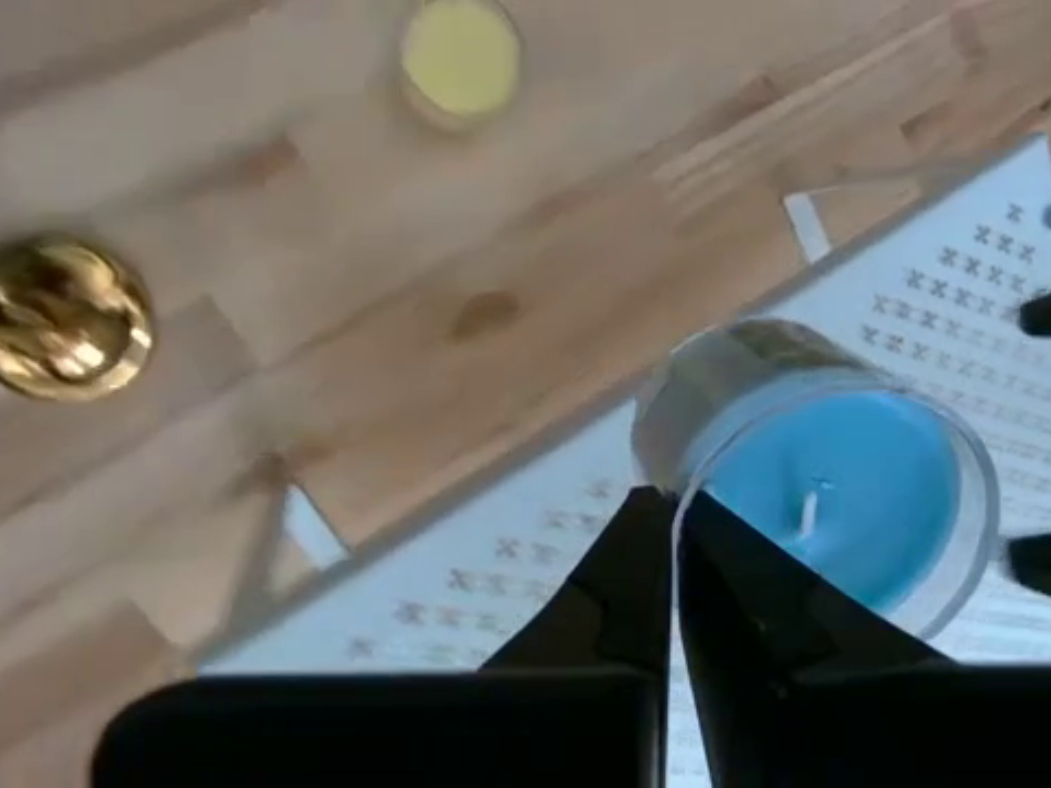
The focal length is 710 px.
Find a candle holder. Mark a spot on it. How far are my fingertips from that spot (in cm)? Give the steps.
Where the fingertips would meet: pixel (679, 517), depth ≈ 10.9 cm
Candle holder: pixel (53, 307), depth ≈ 28.1 cm
Ahead = object depth - fingertip depth = 28.1 - 10.9 = 17.2 cm
Right of the fingertips ≈ -23.3 cm
Down from the fingertips ≈ -5.4 cm
Straight-line distance = √(ahead² + right² + down²) = √(17.2² + (-23.3)² + (-5.4)²) = 29.5 cm
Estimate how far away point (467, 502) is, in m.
0.202
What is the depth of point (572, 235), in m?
0.358
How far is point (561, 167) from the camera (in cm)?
35.0
